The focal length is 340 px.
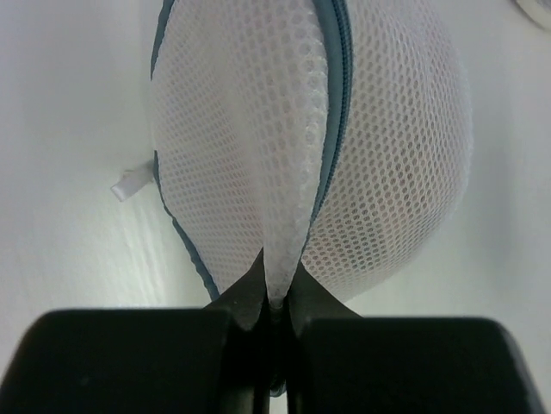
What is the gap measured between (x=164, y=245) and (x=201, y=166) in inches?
3.13

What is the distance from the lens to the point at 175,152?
0.534ft

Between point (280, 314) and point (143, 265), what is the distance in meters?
0.151

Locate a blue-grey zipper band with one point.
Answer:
[337,129]

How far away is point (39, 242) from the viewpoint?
19.2cm

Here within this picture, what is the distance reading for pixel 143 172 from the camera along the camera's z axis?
0.655ft

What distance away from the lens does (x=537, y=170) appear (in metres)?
0.269

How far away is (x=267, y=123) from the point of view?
9.6 centimetres

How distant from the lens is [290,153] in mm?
92

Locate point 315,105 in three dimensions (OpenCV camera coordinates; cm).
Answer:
(0.9, -2.7, 8.8)

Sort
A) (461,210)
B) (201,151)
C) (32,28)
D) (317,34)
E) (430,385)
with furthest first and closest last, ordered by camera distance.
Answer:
(461,210) > (32,28) > (201,151) > (317,34) > (430,385)

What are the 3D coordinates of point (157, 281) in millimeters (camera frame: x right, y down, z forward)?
(-77, 46, 211)

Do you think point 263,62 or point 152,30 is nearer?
point 263,62

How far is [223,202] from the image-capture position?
0.149 m

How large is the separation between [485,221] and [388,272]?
14.2cm

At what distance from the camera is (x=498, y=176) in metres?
0.260

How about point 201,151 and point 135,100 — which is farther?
point 135,100

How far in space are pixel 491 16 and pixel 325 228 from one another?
0.216 m
